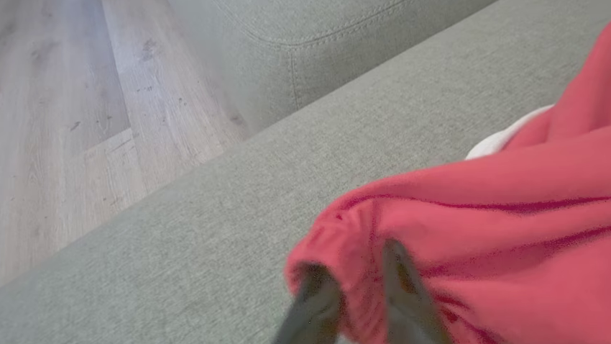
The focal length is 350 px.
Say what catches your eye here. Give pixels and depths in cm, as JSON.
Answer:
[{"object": "wooden floor", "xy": [8, 127], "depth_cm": 119.6}]

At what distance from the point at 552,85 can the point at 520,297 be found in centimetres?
14.3

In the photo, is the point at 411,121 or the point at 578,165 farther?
the point at 411,121

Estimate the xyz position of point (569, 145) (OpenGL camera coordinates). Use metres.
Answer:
(0.067, 0.008, -0.081)

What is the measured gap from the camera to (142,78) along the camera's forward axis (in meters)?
1.147

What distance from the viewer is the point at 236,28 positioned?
430mm

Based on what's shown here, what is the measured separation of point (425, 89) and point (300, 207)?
10.1 centimetres

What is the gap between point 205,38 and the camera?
56.1 cm

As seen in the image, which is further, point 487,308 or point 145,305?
point 145,305

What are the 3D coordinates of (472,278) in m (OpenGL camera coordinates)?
(0.044, -0.028, -0.085)

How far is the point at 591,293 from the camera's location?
65mm

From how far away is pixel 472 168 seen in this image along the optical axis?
0.090m

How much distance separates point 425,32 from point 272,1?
0.163m

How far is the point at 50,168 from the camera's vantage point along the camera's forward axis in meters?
0.977

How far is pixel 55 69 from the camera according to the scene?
1367 millimetres

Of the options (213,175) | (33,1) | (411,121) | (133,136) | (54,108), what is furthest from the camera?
(33,1)

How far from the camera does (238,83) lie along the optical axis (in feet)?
1.518

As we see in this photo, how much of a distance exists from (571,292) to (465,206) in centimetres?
3.3
